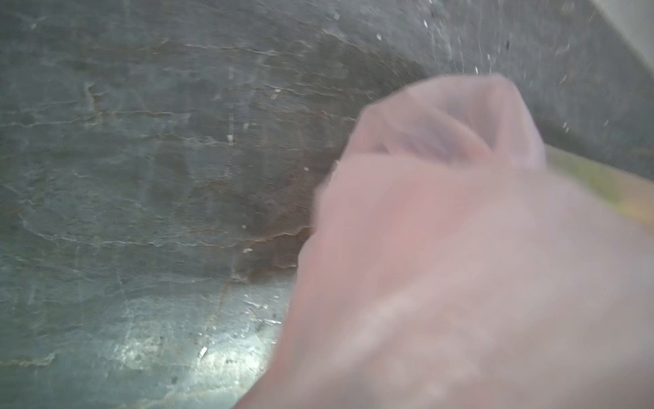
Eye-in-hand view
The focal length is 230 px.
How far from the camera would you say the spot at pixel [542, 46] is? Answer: 28.6 cm.
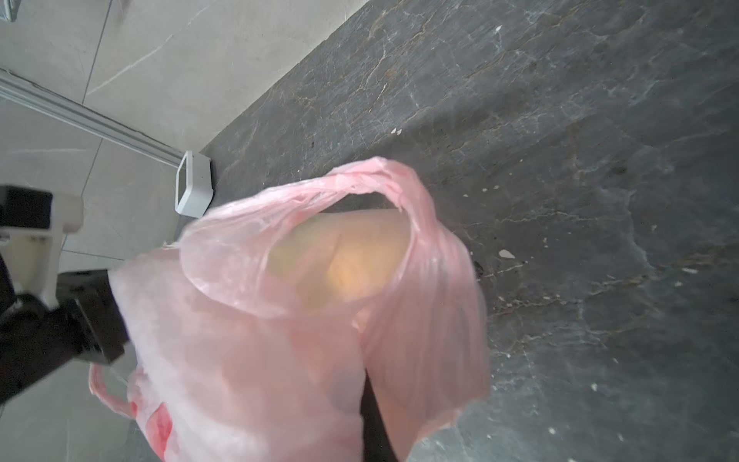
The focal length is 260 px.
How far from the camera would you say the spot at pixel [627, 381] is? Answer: 12.6 cm.
